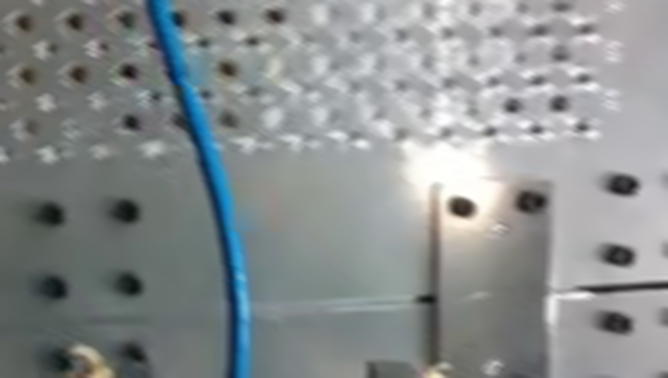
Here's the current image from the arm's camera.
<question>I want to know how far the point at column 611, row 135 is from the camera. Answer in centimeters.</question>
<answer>about 40.9 centimeters</answer>
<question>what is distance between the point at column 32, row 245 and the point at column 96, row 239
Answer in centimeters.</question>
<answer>about 2.6 centimeters</answer>
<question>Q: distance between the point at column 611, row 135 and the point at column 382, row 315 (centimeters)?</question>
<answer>about 12.4 centimeters</answer>
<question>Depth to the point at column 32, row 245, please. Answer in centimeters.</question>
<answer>about 36.3 centimeters</answer>
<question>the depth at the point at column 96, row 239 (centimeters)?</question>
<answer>about 36.8 centimeters</answer>
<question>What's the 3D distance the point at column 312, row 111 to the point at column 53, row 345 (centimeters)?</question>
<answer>about 14.5 centimeters</answer>
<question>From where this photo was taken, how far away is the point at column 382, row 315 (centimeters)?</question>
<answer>about 39.4 centimeters</answer>
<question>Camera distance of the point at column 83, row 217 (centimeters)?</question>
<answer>about 36.6 centimeters</answer>
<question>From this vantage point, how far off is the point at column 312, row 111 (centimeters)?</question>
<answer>about 38.3 centimeters</answer>
